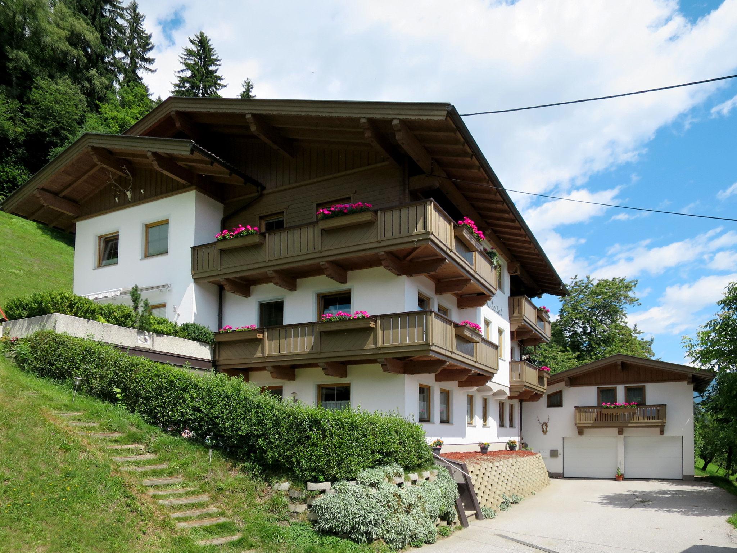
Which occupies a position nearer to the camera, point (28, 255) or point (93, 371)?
point (93, 371)

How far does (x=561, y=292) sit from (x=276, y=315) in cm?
1847

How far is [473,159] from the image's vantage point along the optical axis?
17750mm

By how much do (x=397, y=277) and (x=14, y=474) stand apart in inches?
443

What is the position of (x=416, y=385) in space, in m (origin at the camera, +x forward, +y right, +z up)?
(18.34, 1.45, -3.27)

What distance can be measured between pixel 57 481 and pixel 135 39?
56989mm

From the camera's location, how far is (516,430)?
32.0 m

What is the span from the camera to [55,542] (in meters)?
8.30

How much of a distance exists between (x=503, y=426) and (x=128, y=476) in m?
21.6

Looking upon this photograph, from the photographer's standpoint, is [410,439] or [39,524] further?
[410,439]

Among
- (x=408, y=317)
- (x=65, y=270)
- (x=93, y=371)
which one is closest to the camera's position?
(x=93, y=371)

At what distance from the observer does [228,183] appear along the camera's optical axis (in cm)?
2202

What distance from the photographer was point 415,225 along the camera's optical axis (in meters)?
16.7

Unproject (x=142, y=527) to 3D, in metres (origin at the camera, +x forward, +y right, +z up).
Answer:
(9.36, -3.46, -3.84)

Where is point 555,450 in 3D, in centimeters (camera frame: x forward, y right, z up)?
(3291, 1009, -939)

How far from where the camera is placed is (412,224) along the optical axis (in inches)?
659

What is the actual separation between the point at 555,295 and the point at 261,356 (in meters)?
20.4

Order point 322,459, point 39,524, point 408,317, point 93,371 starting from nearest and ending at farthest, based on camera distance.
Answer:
point 39,524 → point 322,459 → point 93,371 → point 408,317

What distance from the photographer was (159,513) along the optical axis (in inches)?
390

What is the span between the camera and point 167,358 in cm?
1822

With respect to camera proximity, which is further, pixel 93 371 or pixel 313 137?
pixel 313 137

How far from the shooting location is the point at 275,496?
462 inches

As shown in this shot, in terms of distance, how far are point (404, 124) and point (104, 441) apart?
1079 cm
